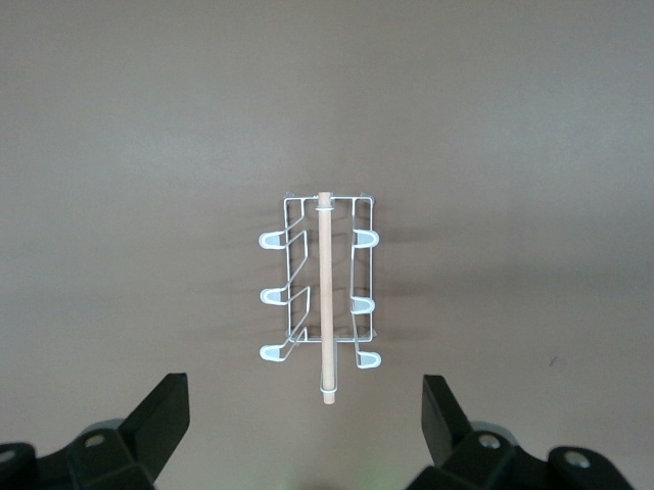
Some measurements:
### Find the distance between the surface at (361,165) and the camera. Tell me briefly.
I'd say 0.594 meters.

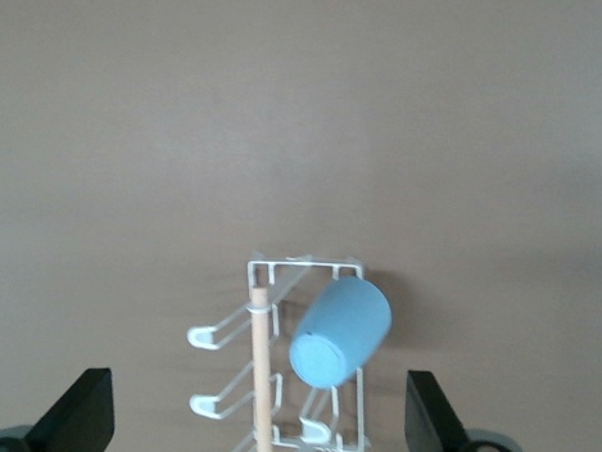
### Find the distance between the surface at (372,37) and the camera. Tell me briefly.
I'd say 0.538 meters.

